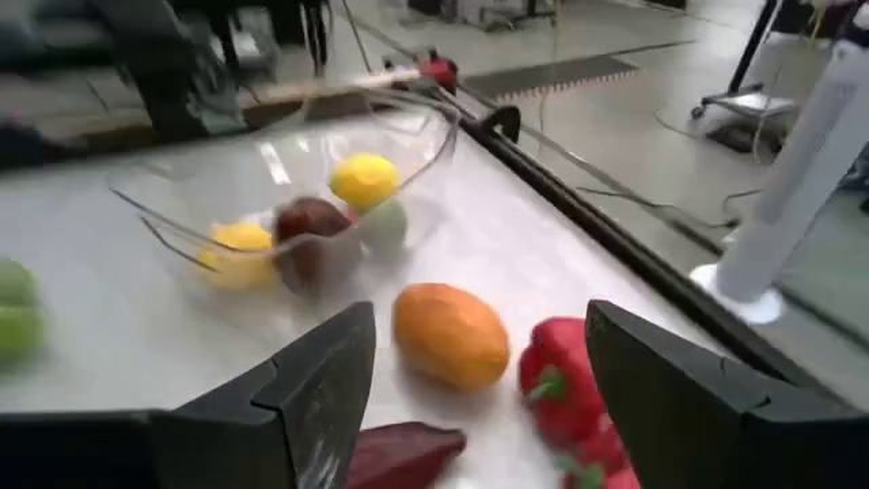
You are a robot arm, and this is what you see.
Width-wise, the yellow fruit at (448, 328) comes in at 8.1 cm.
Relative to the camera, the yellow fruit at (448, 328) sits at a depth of 27.4 cm.
